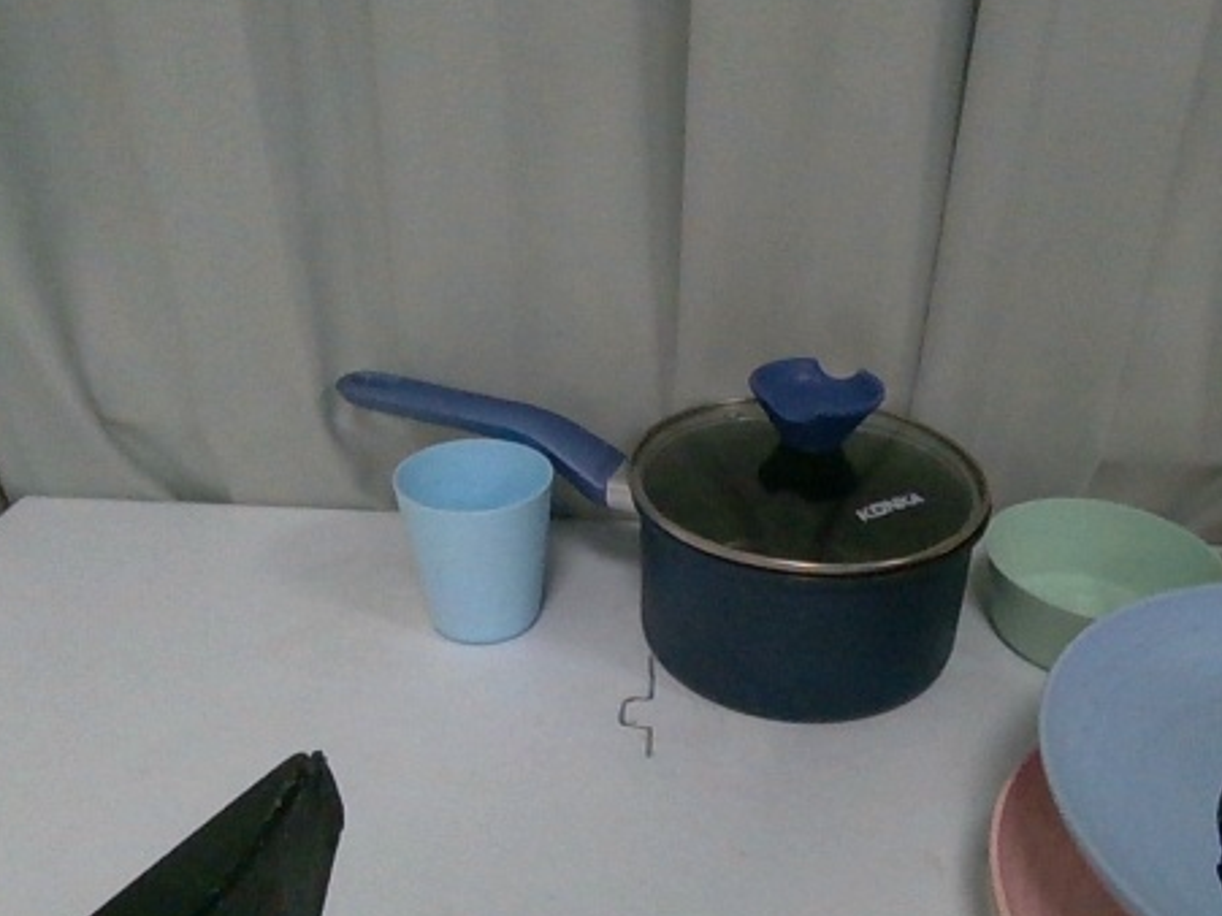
With the saucepan as the reference, is the green bowl at (x=1071, y=559) to its left or right in the image? Answer: Right
Is the blue cup over 8.6 cm wide? Answer yes or no. Answer: No
Which way along the image's horizontal axis does the blue cup need to go to meet the green bowl at (x=1071, y=559)? Reply with left or right. Answer: Right
